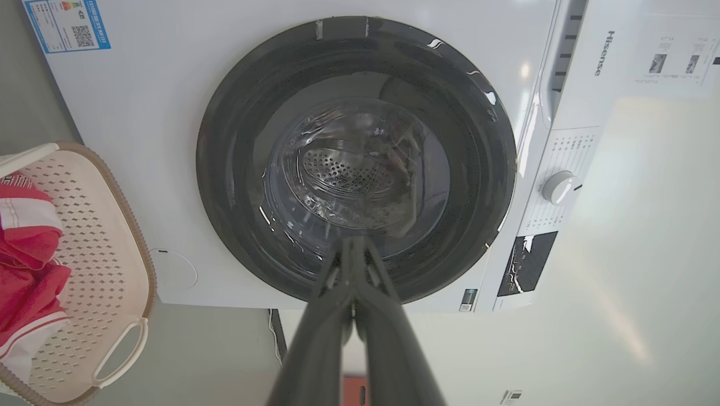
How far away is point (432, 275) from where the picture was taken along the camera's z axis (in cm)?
58.7

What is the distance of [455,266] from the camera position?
0.58m

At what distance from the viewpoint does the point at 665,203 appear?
73.2 centimetres

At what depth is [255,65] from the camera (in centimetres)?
41.3

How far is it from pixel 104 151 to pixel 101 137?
2.5cm

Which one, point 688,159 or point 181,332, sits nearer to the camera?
point 688,159

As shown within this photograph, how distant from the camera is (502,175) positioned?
49.2cm

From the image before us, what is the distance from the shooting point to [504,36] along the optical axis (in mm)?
414

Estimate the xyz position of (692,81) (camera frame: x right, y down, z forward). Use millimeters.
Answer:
(510, -186, 474)

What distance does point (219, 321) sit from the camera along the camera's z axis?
1.04 m

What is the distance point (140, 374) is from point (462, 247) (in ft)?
2.38

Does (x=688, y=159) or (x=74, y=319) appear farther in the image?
(x=688, y=159)

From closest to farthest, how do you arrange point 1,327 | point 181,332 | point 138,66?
1. point 1,327
2. point 138,66
3. point 181,332

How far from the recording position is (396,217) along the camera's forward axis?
0.60 metres

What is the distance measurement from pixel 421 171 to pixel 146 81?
442 mm

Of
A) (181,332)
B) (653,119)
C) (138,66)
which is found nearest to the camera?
(138,66)

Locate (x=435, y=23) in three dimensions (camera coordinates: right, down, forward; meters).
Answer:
(0.094, -0.225, 0.400)

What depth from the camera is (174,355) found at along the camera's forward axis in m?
0.81

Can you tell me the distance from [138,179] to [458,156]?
539 millimetres

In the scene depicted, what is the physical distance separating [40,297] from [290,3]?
48.8 centimetres

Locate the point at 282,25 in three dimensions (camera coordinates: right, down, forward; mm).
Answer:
(-99, -228, 409)

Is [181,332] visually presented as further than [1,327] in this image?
Yes

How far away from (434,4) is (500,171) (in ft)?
0.81
